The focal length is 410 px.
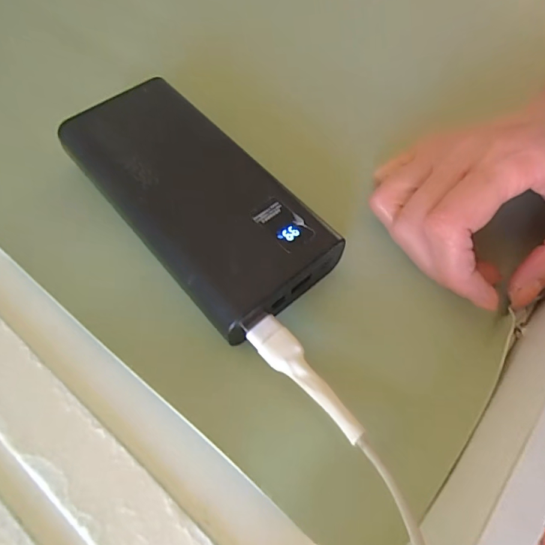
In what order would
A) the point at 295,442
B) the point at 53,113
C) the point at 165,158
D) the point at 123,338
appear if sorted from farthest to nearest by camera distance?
the point at 53,113 → the point at 165,158 → the point at 123,338 → the point at 295,442

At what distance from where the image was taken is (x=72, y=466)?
0.516ft

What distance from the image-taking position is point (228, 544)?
0.146 metres

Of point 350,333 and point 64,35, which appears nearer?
point 350,333

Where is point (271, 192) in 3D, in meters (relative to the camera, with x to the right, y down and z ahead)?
(0.000, -0.036, 0.187)

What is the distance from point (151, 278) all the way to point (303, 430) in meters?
0.092

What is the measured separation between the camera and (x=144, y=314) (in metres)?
0.180

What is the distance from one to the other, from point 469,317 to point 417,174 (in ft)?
0.233

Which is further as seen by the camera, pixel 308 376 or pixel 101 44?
pixel 101 44

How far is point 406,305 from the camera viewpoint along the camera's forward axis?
197 mm

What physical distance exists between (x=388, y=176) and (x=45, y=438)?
0.190m

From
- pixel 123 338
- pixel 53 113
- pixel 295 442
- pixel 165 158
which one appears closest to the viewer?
pixel 295 442

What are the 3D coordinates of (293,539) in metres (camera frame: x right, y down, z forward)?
(0.008, 0.096, 0.149)

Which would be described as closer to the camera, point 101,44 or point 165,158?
point 165,158

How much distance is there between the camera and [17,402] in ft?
0.550

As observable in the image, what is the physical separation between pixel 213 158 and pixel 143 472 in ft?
0.452

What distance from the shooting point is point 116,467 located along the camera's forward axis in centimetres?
15.7

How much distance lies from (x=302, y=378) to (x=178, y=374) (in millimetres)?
51

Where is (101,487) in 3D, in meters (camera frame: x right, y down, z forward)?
(-0.064, 0.080, 0.153)

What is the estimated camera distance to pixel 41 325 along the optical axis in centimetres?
18.2

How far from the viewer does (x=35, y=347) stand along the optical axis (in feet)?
0.586

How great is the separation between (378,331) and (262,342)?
0.058 meters

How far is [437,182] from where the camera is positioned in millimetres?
184
